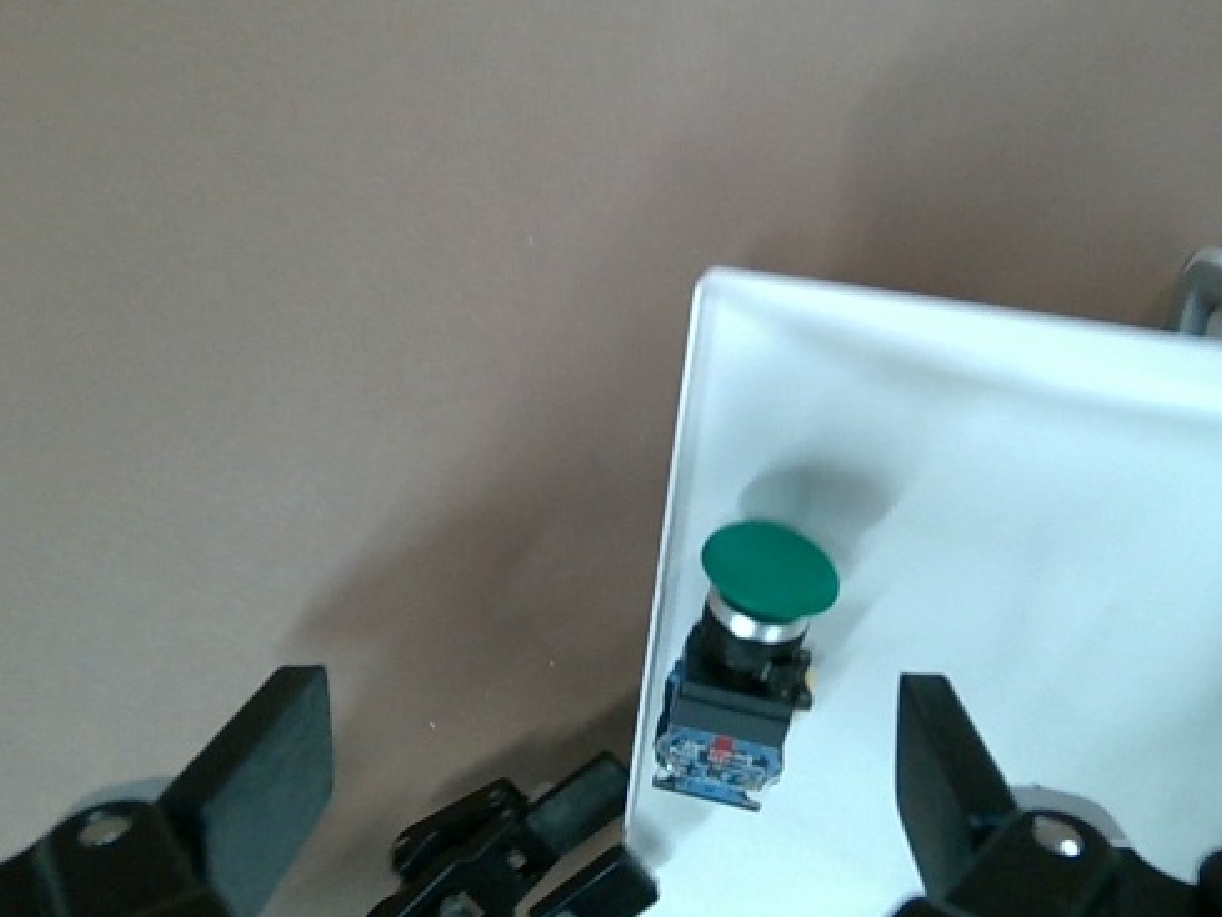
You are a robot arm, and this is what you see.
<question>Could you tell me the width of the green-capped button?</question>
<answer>Around 3.7 cm</answer>
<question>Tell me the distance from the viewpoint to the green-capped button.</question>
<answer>Around 27.2 cm</answer>
